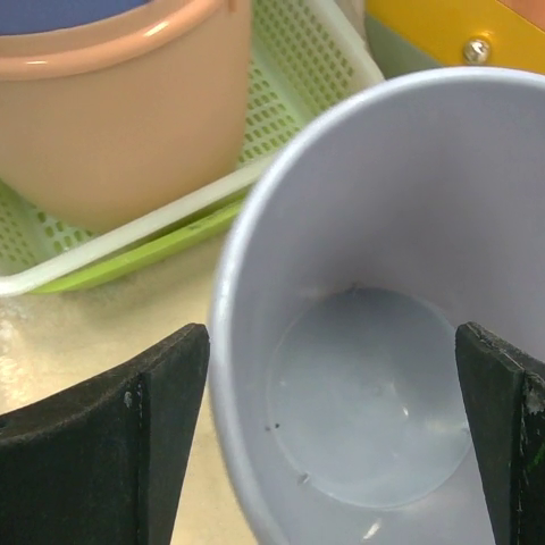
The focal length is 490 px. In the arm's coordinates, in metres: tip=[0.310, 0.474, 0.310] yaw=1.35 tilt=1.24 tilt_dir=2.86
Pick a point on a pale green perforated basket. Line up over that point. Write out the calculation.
Pale green perforated basket: at (10, 252)
Going straight down, the gripper lands at: (278, 409)
Gap right in the image ≈ -0.212 m
Gap up in the image ≈ 0.109 m
Image right, in the arm's axes = (cos(yaw), sin(yaw)) = (cos(1.35), sin(1.35)) = (0.219, 0.976)
Image up, in the arm's axes = (-sin(yaw), cos(yaw)) = (-0.976, 0.219)
Move = gap right * image right + gap up * image up = -0.212 * (0.219, 0.976) + 0.109 * (-0.976, 0.219) = (-0.153, -0.183) m
Target = tip + move = (0.310, 0.474) + (-0.153, -0.183) = (0.157, 0.291) m
Length of the move = sqrt((-0.153)^2 + (-0.183)^2) = 0.239 m
Lined up to begin with (within 0.02 m)? 0.239 >= 0.02, so no
